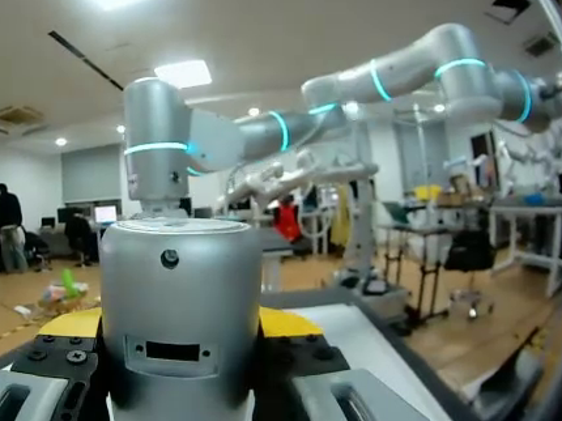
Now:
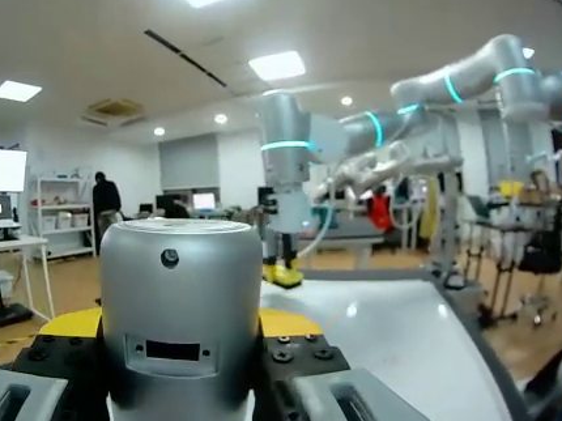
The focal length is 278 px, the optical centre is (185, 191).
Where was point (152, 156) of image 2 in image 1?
[54, 167]
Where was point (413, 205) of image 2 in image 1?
[323, 213]
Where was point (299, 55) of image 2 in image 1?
[207, 64]
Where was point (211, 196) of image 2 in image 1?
[112, 209]
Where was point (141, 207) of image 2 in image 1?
[43, 221]
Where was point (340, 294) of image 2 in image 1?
hidden
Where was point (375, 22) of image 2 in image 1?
[291, 33]
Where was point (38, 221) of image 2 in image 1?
out of view
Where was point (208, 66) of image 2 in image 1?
[111, 73]
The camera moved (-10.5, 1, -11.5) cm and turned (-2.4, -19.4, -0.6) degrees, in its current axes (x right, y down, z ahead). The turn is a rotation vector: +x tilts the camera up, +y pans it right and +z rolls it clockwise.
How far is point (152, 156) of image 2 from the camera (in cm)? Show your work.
Same point in image 1: (54, 167)
Lens distortion: too large to triangulate
Depth by eye ~ 663.8 cm
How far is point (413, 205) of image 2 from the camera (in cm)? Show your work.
Same point in image 1: (323, 213)
Lens distortion: too large to triangulate
Depth by eye ~ 361.0 cm
